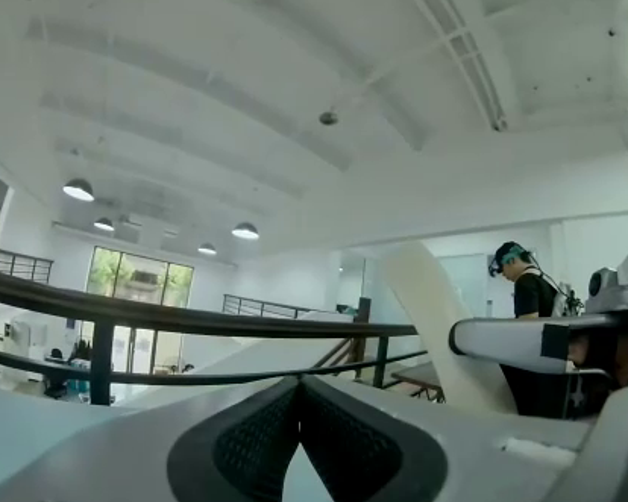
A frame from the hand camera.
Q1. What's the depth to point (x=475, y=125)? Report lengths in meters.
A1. 2.61 metres

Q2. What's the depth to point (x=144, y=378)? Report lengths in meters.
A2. 0.56 metres

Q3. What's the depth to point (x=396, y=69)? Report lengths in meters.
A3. 2.15 metres

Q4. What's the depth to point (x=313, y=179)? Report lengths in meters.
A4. 4.76 metres

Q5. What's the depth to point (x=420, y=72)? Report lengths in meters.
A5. 2.11 metres

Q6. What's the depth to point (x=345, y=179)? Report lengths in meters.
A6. 4.30 metres

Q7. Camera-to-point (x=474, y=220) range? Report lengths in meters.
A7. 2.54 metres

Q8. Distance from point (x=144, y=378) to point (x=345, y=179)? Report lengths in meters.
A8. 4.29 metres

